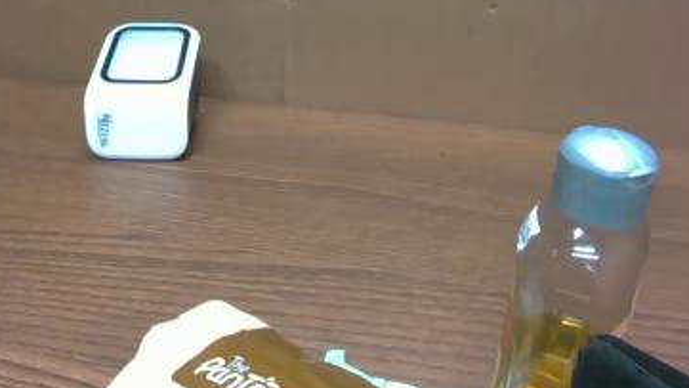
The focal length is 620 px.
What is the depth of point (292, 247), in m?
0.43
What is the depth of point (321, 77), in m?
0.64
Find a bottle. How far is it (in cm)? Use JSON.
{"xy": [583, 237], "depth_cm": 20.9}
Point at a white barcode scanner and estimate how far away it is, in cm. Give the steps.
Pixel: (142, 92)
Edges: (86, 89), (197, 92)
Size in the image = √((197 - 86)² + (92 - 89)²) = 111 px
Real size ≈ 9.4 cm
Depth = focal length · real size / size in the image = 620 · 9.4 / 111 = 52.5 cm
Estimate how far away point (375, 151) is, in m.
0.56
